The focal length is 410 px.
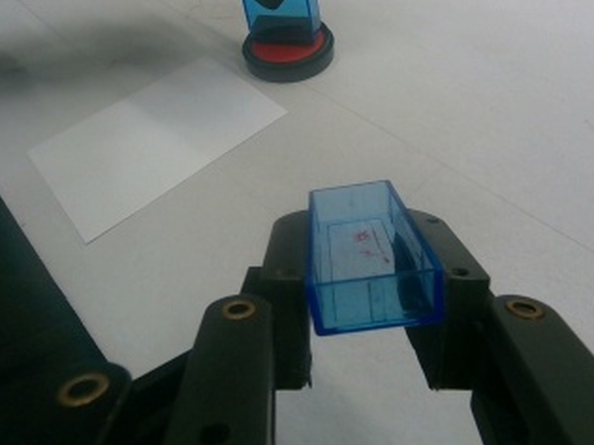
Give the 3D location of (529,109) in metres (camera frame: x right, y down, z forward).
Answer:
(0.149, -0.073, 0.253)

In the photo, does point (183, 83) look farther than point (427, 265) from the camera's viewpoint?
Yes

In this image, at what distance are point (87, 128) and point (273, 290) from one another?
0.271 m

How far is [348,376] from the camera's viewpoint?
175 mm

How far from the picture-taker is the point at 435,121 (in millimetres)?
257

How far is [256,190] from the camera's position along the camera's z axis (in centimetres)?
24.2

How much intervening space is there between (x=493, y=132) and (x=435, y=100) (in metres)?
0.045

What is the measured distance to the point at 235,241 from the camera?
0.223 m

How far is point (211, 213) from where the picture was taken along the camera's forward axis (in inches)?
9.32

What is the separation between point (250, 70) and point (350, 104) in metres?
0.083

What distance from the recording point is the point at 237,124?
0.278 metres

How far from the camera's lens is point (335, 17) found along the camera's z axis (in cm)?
34.1

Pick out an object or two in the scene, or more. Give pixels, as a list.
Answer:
- clear blue cap [371,256]

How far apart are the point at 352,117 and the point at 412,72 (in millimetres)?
63

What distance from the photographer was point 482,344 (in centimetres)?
7.2

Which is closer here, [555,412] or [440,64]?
[555,412]

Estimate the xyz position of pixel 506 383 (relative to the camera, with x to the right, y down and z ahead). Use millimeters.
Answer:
(32, 25, 60)

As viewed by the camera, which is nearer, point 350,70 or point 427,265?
point 427,265
